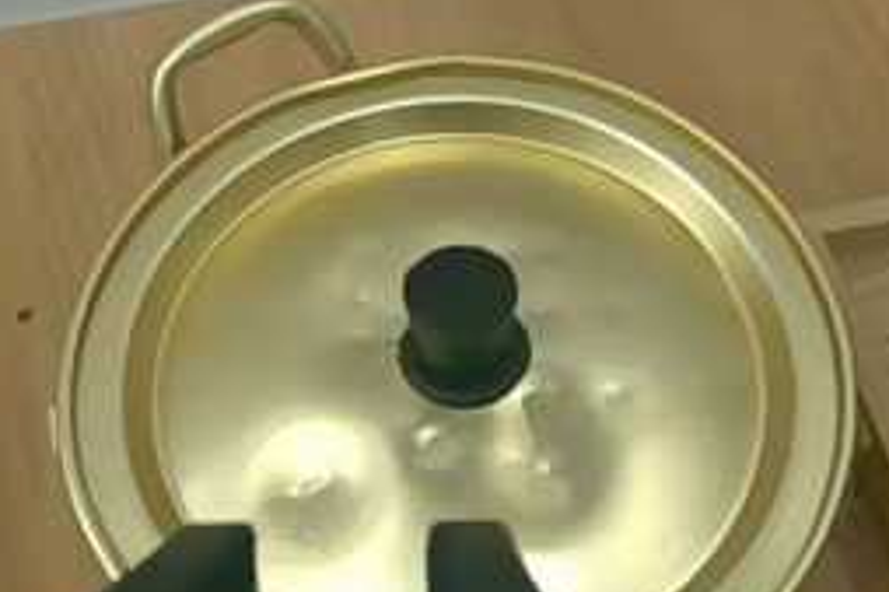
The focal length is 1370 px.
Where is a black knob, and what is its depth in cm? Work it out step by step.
Pixel: (467, 324)
Endpoints: (465, 246), (465, 408)
Apparent size = 408 - 246 = 162 px
True size ~ 3.4 cm
Depth = focal length * true size / apparent size = 1370 * 3.4 / 162 = 28.8 cm
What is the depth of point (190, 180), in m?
0.32
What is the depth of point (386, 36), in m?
0.46
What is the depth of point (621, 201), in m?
0.33
